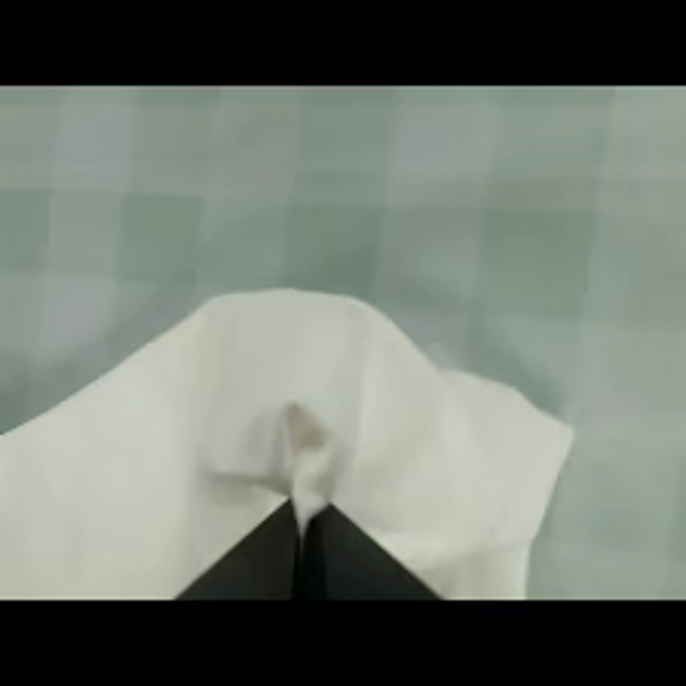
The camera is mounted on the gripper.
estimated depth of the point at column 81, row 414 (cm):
28.5
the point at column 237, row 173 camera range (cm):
28.3
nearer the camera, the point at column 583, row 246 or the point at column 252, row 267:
point at column 583, row 246
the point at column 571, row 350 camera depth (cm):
24.7
